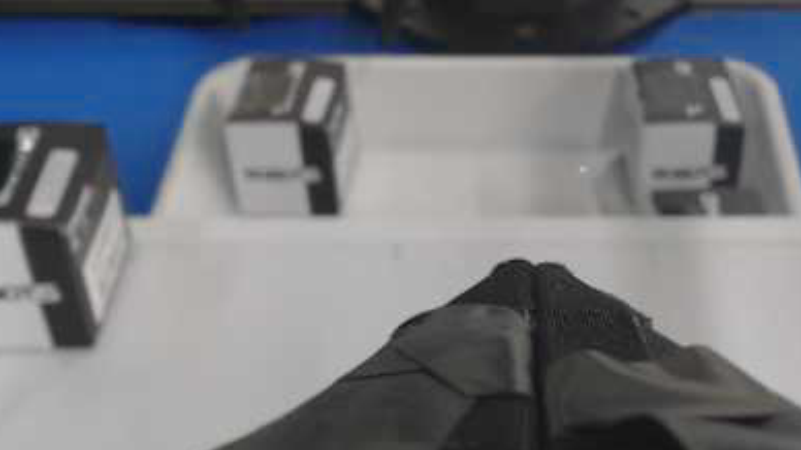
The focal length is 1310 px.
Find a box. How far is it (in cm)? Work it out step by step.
Location: (23, 234)
Edge pixels: (24, 124), (24, 349)
Size in pixels = 349 − 124 = 225 px
True size ≈ 7.5 cm
Distance = focal length × true size / size in pixels = 1310 × 7.5 / 225 = 43.7 cm
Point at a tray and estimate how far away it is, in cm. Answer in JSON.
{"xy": [479, 118], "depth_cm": 66.4}
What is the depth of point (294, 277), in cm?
47.2
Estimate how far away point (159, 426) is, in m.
0.415
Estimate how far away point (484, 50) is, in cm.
71.6
